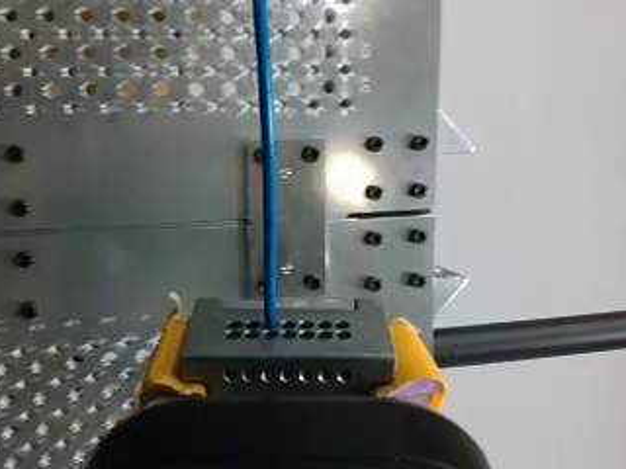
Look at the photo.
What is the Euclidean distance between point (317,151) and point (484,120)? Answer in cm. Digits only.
13.3

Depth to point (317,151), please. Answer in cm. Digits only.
35.8

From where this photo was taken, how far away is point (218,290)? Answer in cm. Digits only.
36.4

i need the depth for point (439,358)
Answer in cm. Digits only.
43.9

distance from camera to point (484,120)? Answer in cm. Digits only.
41.8

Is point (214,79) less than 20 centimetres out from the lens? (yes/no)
No

